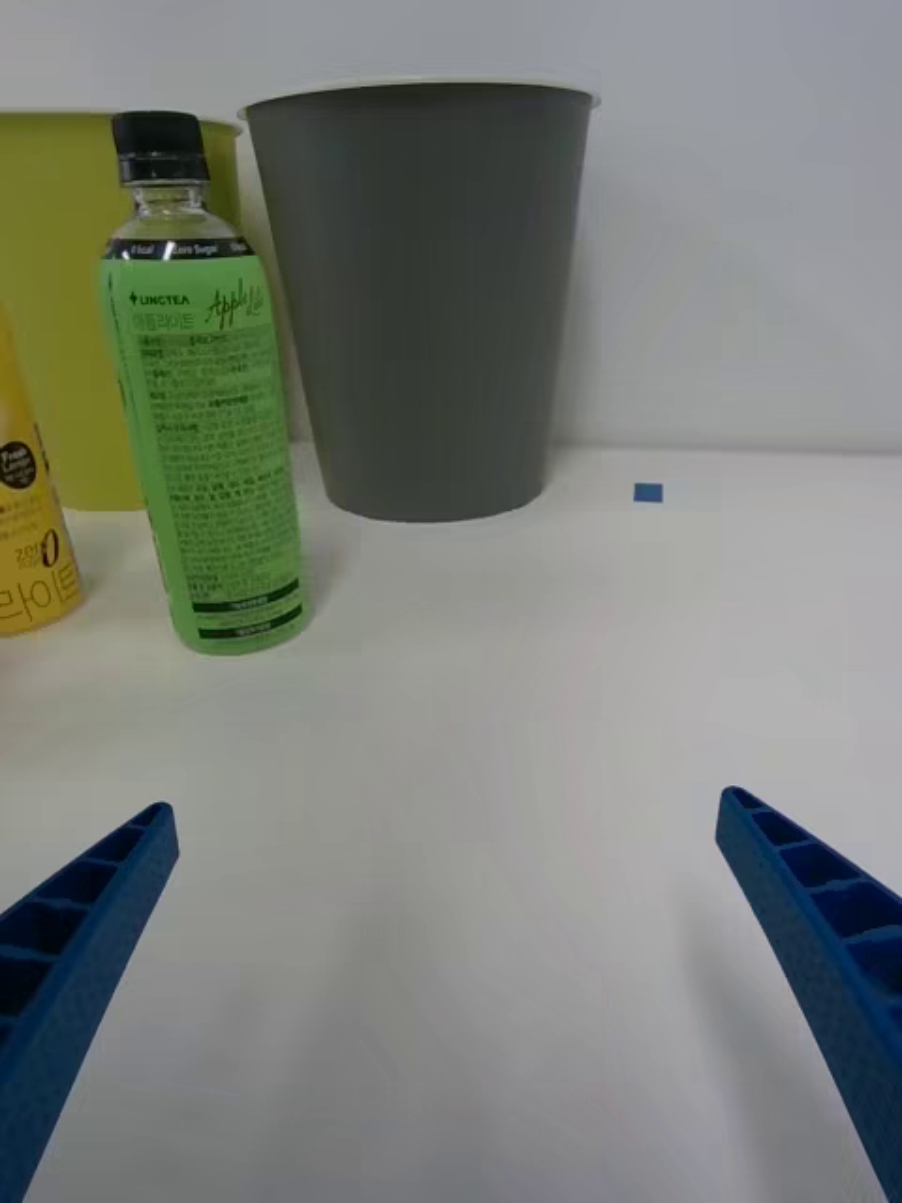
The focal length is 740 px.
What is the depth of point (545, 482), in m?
0.517
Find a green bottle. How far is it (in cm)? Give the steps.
Position in the image: (202, 393)
Edge pixels: (148, 113), (256, 652)
Span in pixels = √((256 - 148)² + (652 - 113)²) = 550 px
True span ≈ 20.6 cm
Depth = focal length × true span / span in pixels = 740 × 20.6 / 550 = 27.7 cm
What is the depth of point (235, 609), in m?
0.319
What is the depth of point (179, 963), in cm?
19.3
